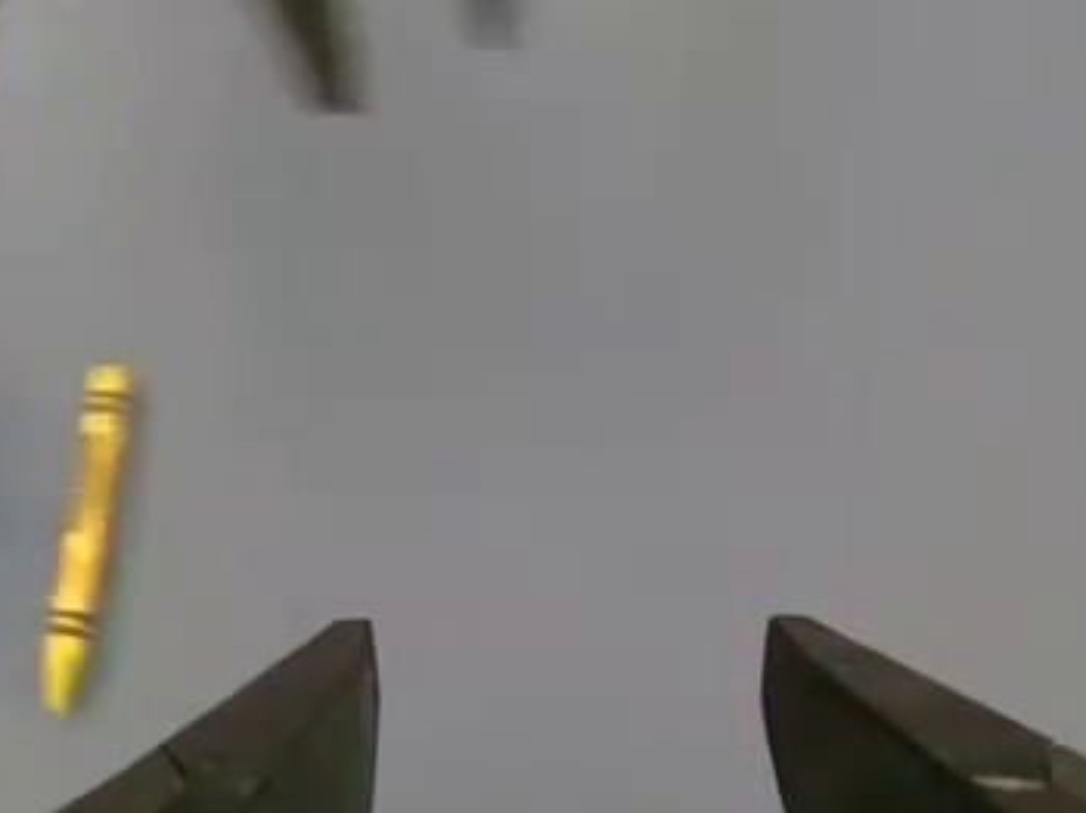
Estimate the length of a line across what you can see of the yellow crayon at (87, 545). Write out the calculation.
Real span ~ 9.4 cm
Opposite edges: (59, 711), (118, 363)
Span in pixels = sqrt((118 - 59)**2 + (711 - 363)**2) = 353 px
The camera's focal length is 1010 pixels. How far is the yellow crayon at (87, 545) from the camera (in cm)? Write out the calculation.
Distance = focal length * real span / span in pixels = 1010 * 9.4 / 353 = 26.9 cm
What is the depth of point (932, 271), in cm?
25.0
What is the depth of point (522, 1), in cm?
30.3
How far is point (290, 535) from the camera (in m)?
0.253
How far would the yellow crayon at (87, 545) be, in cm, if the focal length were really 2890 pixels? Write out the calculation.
Distance = focal length * real span / span in pixels = 2890 * 9.4 / 353 = 77.0 cm
